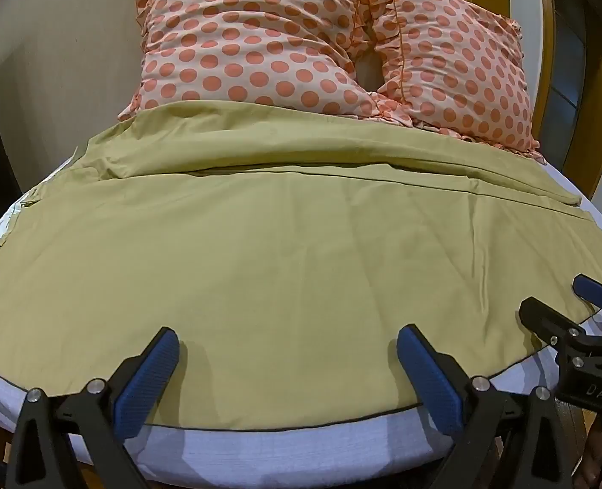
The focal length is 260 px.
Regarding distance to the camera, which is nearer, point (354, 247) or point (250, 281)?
point (250, 281)

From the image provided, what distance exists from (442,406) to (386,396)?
34 millimetres

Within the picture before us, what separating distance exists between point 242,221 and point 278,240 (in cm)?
3.2

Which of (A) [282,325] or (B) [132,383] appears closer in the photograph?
(B) [132,383]

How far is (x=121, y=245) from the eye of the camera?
0.151 metres

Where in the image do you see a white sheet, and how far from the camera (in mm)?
(290, 453), 74 mm

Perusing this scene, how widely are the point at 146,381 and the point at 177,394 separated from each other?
24 millimetres

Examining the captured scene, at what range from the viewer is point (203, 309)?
0.398ft

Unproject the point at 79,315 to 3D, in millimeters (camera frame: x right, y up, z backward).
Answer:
(-127, -39, -106)

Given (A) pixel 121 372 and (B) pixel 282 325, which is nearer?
(A) pixel 121 372

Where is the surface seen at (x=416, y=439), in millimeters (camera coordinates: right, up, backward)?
(48, -77, -76)

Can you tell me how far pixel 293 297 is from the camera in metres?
0.130

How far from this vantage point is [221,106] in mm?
327

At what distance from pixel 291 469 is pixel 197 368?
0.059m

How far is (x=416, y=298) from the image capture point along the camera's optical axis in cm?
12.8

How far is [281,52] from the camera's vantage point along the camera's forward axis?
0.347m

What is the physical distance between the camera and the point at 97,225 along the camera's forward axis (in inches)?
6.43

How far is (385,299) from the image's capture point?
128mm
